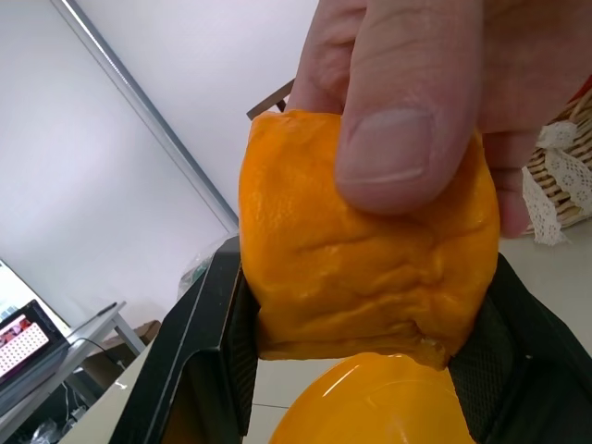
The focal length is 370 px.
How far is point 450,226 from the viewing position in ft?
0.20

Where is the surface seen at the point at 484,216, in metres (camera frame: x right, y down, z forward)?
(0.033, -0.001, 0.062)

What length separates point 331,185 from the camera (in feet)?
0.20

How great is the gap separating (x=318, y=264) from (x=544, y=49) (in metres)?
0.08

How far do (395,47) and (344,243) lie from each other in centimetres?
3.4

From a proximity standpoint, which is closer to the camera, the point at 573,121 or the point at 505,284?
the point at 505,284

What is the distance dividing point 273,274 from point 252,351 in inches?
0.70

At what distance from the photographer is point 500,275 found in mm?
67

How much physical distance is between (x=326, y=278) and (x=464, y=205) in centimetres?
2.7

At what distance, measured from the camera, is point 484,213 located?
2.44 inches

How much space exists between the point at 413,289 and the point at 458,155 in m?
0.02

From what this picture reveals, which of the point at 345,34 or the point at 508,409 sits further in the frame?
the point at 345,34

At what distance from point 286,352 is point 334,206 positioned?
0.03m

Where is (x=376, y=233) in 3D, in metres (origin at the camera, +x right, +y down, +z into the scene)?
(0.014, 0.002, 0.061)

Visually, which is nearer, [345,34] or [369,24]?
[369,24]

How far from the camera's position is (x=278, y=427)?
29.7 centimetres

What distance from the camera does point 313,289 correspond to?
62 mm

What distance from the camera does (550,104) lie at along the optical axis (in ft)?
0.32

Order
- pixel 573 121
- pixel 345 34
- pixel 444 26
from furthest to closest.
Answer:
pixel 573 121, pixel 345 34, pixel 444 26

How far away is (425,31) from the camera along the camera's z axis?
0.193 ft

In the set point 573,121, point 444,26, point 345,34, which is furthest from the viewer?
point 573,121

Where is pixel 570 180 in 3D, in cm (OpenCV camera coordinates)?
(24.4, -3.6, 31.6)

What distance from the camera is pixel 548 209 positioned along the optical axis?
0.32m
